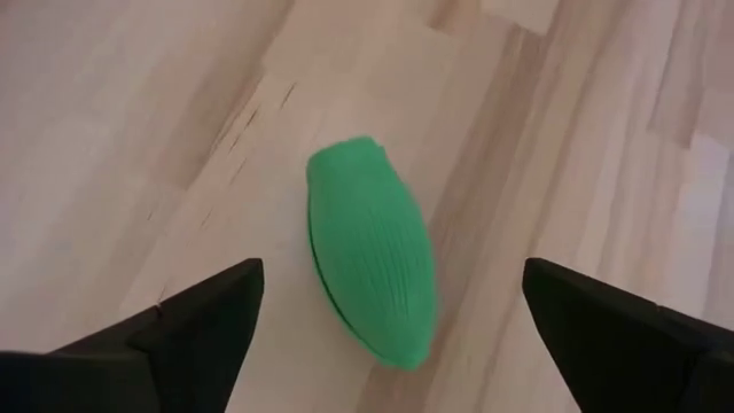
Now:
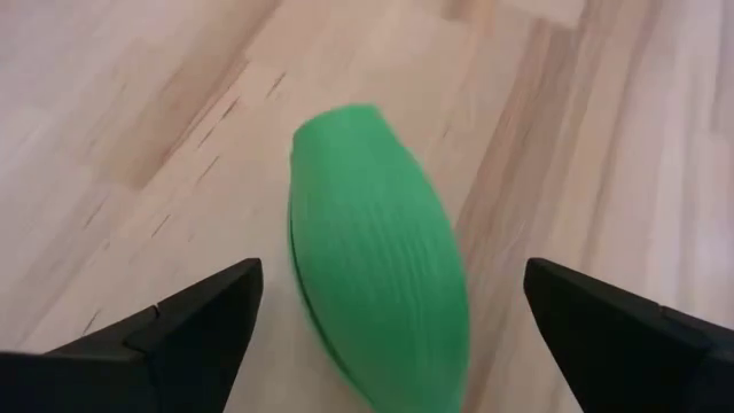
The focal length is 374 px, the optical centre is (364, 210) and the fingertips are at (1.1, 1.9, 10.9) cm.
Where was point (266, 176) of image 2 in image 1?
[286, 175]
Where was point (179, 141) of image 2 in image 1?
[213, 147]
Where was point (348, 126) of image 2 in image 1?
[351, 158]
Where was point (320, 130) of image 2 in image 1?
[329, 159]
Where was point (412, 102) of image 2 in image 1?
[401, 109]
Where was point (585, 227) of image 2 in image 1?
[535, 214]
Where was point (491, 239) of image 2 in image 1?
[461, 223]
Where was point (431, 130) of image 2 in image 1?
[417, 134]
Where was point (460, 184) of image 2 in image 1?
[438, 181]
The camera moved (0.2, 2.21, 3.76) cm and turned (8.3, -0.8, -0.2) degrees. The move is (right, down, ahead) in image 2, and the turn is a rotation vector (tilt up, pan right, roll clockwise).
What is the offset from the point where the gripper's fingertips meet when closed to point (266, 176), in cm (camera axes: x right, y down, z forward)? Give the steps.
Same point in image 1: (286, 175)
Lens distortion: small
Corrected for the turn = (286, 175) rotated by (-8.3, 0.8, 0.2) degrees = (292, 229)
Shift in y = 229 - 176 = 53 px
Pixels from centre = 229 - 210 = 19 px
Depth = (focal length * move down - pixels from centre * move ahead) / shift = (374 * 2.21 - 19 * 3.76) / 53 = (826.54 - 71.44) / 53 = 755.1 / 53 = 14.2 cm
Right of the camera = (x - centre x) * depth / focal length = (266 - 364) * 14.2 / 374 = -3.7 cm
Down from the camera = (y - centre y) * depth / focal length = (176 - 210) * 14.2 / 374 = -1.3 cm
Offset = (right, down, depth) - fingertips = (-3.7, -1.3, 14.2) - (1.1, 1.9, 10.9) = (-4.8, -3.2, 3.3) cm
If I closed now, would that point be between the fingertips? no
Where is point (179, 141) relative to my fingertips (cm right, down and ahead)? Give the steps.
Same point in image 1: (213, 147)
Lens distortion: small
Corrected for the turn = (213, 147) rotated by (-8.3, 0.8, 0.2) degrees = (221, 201)
Shift in y = 201 - 141 = 60 px
Pixels from centre = 201 - 210 = -9 px
Depth = (focal length * move down - pixels from centre * move ahead) / shift = (374 * 2.21 - (-9) * 3.76) / 60 = (826.54 - (-33.84)) / 60 = 860.38 / 60 = 14.3 cm
Right of the camera = (x - centre x) * depth / focal length = (179 - 364) * 14.3 / 374 = -7.1 cm
Down from the camera = (y - centre y) * depth / focal length = (141 - 210) * 14.3 / 374 = -2.6 cm
Offset = (right, down, depth) - fingertips = (-7.1, -2.6, 14.3) - (1.1, 1.9, 10.9) = (-8.2, -4.5, 3.4) cm
If I closed now, would that point be between the fingertips? no
